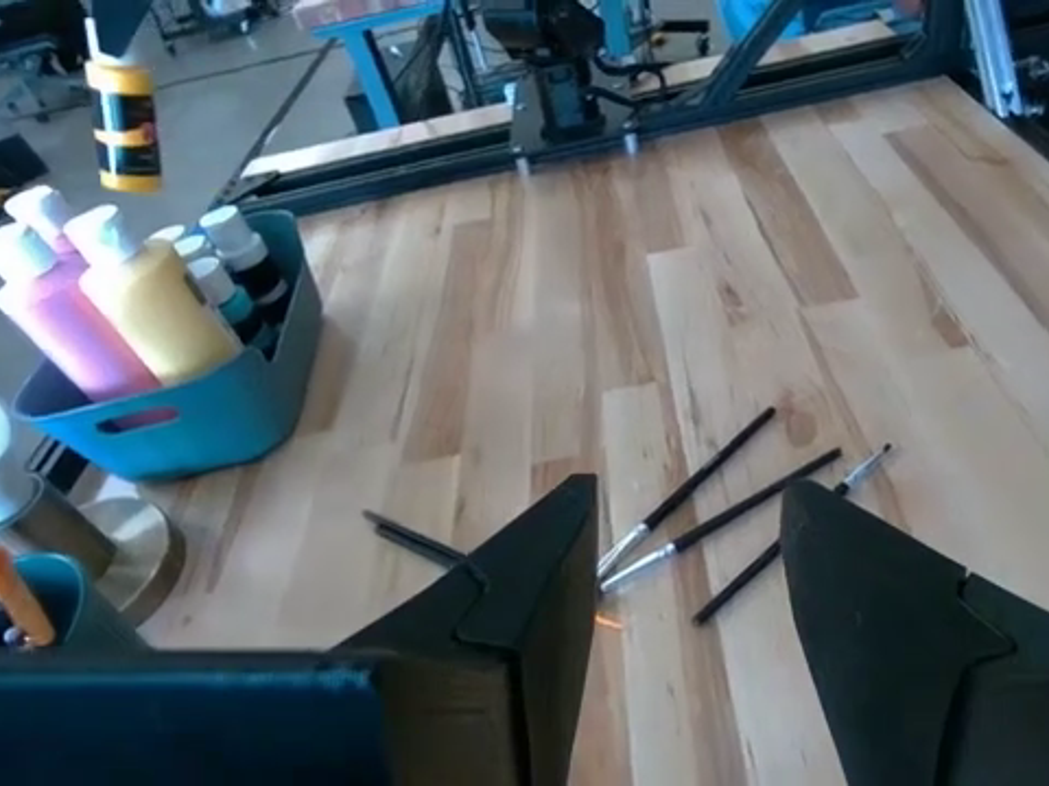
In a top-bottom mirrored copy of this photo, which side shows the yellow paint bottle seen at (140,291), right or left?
Left.
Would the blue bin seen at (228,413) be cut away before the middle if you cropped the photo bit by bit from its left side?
Yes.
